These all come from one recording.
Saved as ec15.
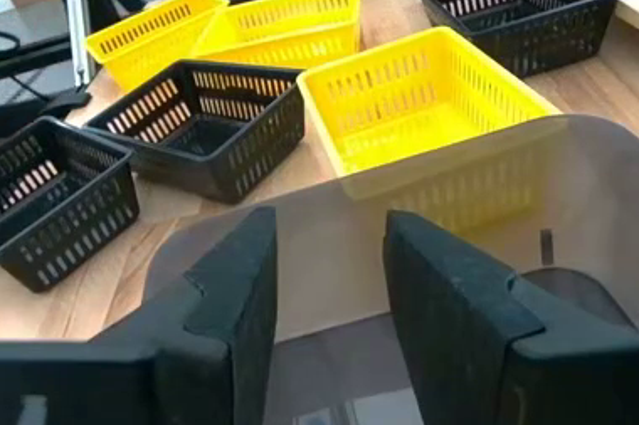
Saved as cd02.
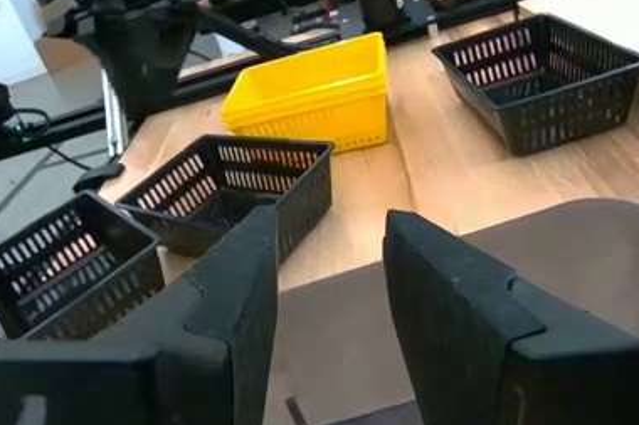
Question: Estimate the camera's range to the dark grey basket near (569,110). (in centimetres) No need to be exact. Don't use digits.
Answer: thirty-nine centimetres

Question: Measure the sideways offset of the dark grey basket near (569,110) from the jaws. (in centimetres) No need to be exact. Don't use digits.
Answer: right: nineteen centimetres

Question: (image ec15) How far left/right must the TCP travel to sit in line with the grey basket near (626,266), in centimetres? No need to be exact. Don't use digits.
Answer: right: fourteen centimetres

